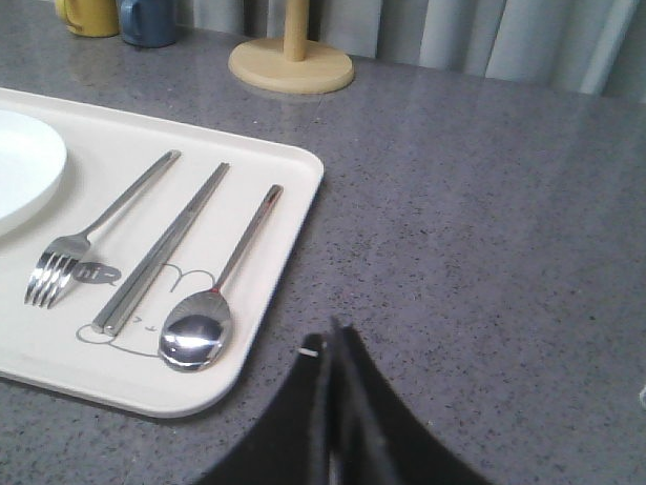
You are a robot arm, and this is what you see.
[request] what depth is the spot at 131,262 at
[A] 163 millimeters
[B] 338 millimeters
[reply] [B]
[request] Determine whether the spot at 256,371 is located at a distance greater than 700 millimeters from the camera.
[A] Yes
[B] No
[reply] [B]
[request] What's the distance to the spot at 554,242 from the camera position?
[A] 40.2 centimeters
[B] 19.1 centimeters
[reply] [A]
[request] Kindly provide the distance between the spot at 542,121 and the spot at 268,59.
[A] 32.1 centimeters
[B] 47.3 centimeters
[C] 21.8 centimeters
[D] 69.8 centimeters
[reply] [A]
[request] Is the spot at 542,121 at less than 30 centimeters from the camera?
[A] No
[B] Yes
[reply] [A]
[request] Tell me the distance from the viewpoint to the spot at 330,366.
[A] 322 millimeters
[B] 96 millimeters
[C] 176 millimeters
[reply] [B]
